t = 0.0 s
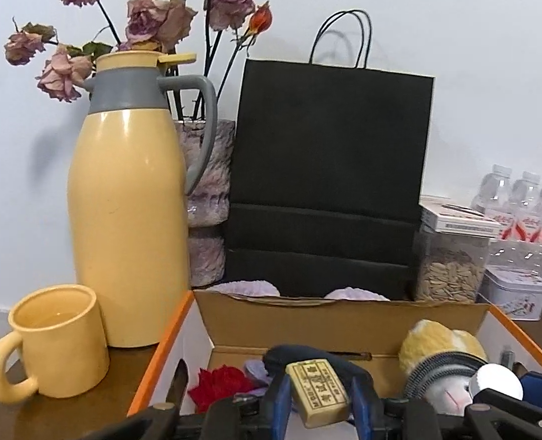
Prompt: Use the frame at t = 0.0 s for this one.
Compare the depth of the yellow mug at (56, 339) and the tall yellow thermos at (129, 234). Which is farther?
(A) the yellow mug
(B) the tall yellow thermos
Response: B

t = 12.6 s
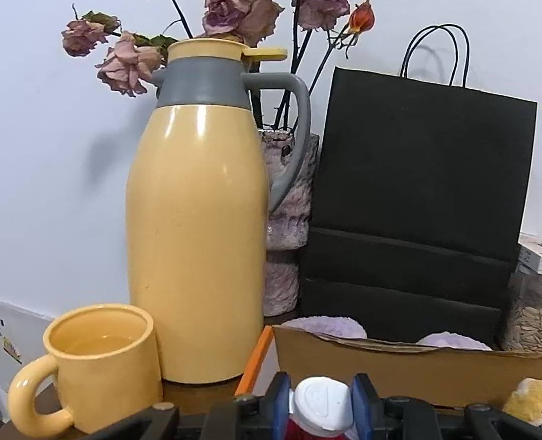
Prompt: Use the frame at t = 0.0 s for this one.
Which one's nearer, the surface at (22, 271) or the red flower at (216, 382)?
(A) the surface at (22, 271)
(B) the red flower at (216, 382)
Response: B

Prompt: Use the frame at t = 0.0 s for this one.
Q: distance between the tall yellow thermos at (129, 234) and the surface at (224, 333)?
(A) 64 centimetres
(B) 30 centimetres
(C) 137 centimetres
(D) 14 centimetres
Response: D

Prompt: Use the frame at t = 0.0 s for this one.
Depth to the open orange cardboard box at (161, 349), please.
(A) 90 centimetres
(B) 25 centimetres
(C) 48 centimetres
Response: B

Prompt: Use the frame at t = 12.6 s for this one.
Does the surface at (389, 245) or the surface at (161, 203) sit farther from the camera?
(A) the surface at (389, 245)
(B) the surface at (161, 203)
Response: A

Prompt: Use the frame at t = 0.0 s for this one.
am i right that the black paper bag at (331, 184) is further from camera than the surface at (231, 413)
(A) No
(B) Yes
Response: B

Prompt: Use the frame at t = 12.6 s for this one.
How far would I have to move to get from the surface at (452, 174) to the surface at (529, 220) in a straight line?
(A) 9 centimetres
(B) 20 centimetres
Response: B

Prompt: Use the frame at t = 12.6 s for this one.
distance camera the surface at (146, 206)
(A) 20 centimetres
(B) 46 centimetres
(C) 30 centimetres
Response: C

